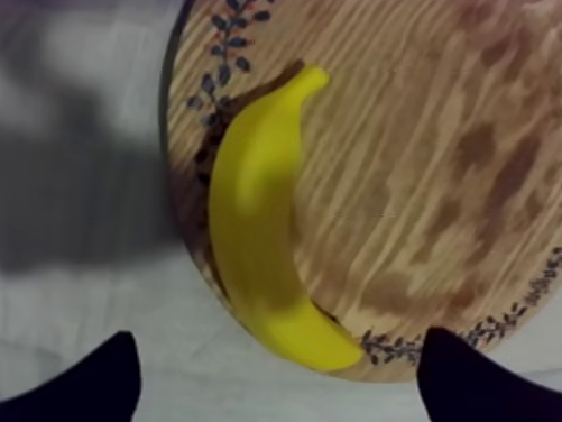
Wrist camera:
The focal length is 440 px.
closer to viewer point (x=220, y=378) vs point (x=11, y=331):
Point (x=11, y=331)
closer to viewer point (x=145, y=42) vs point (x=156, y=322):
Point (x=145, y=42)
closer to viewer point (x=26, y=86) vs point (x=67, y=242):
Point (x=26, y=86)
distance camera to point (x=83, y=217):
20.3 cm
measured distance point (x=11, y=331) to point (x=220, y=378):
13.2 cm
